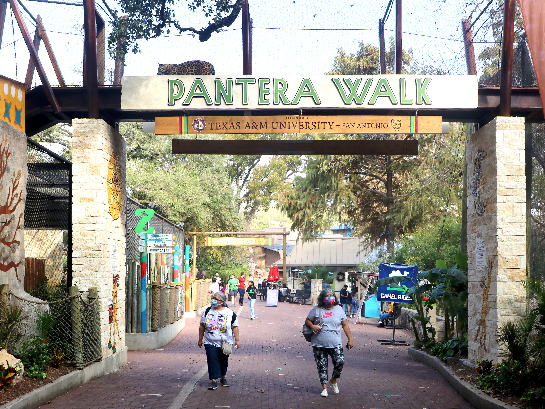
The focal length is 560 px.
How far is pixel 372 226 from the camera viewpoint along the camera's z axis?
31.0 metres

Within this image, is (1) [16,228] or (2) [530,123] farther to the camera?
(2) [530,123]

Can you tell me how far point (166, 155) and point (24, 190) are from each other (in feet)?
73.7

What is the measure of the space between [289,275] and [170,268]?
3500 centimetres

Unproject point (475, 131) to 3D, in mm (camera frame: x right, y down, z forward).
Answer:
(3888, -1392, 10881)

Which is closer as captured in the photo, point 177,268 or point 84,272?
point 84,272

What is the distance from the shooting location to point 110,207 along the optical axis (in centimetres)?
1064

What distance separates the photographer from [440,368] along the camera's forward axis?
11.3m

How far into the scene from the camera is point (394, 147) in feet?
36.5

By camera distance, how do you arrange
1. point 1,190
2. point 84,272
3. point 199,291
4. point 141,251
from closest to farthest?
point 1,190 < point 84,272 < point 141,251 < point 199,291

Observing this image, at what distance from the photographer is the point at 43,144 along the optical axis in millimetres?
26016

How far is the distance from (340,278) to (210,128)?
26.2 metres

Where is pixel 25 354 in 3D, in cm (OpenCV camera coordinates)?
(-356, 216, 801)

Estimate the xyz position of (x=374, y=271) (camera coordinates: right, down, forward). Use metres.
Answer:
(5.47, 3.60, 30.22)

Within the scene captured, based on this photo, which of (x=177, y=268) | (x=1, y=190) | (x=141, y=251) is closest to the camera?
(x=1, y=190)

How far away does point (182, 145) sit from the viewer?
11.0 m

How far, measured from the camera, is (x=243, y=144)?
11.1 m

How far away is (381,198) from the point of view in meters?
30.8

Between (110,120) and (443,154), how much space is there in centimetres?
1860

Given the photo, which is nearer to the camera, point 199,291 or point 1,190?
point 1,190

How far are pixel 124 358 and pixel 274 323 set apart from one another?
12.8m

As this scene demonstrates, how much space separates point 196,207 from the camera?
30.2m

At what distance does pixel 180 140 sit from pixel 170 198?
18.2m
